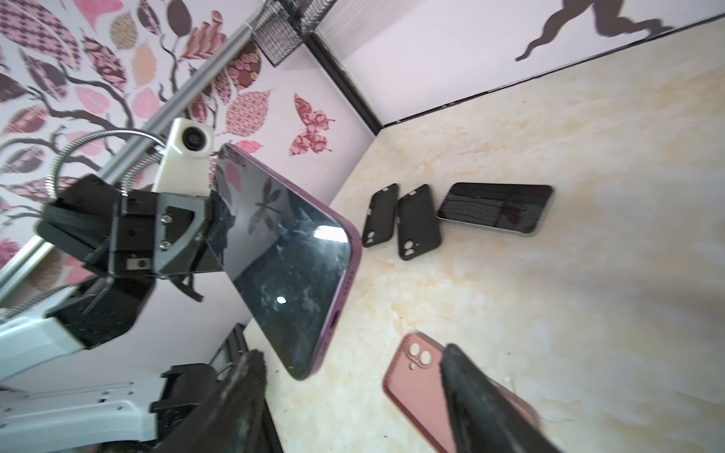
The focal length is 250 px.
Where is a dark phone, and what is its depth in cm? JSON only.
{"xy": [493, 208], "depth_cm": 34.9}
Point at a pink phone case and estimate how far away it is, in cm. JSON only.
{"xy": [418, 376], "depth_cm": 29.1}
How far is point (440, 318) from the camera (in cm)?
31.6
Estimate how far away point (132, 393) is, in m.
0.355
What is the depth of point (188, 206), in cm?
19.4
